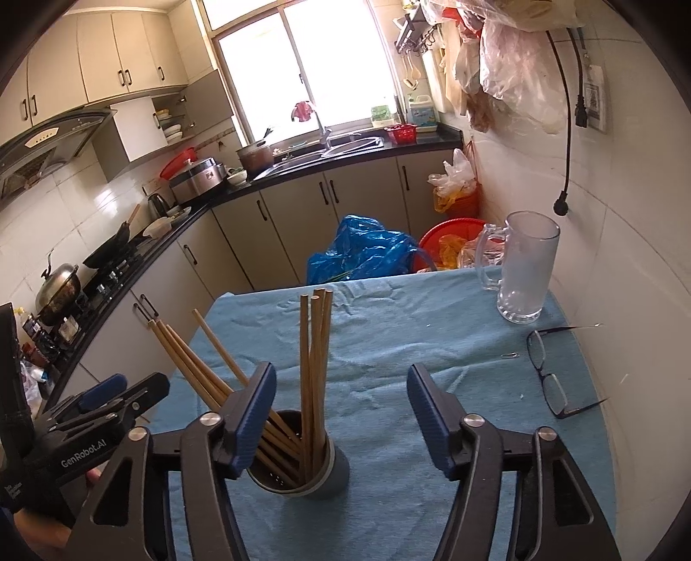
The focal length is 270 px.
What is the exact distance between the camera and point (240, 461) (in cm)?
6.8

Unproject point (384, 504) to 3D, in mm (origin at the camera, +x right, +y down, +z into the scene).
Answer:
(46, 218, 215)

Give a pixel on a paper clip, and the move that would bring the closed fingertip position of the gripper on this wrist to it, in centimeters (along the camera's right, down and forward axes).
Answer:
[510, 355], offset (23.0, 4.2, 17.3)

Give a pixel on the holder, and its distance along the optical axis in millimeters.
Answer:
(332,475), 202 millimeters

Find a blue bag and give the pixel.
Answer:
(362, 250)

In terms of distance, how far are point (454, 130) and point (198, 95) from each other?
5.701 feet

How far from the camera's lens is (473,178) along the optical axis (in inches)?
35.67

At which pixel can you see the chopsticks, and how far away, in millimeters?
(315, 367), 171 millimeters

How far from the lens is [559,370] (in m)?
0.255

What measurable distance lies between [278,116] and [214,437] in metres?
2.008

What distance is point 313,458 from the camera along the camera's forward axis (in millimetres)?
206

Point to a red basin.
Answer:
(449, 237)

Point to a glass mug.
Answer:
(524, 268)

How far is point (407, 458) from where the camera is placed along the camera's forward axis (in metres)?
0.250

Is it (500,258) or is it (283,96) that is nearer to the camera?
(500,258)

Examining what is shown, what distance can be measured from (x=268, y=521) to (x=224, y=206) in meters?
1.518

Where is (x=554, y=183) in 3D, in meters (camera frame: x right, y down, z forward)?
(0.475, -0.256, 0.403)

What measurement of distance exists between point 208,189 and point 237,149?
1.676ft

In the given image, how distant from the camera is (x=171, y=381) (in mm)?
422

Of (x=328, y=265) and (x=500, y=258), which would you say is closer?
(x=500, y=258)

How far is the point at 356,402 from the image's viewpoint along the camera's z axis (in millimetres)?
321

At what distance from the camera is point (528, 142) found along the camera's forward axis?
0.454 m

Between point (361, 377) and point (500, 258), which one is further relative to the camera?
point (500, 258)
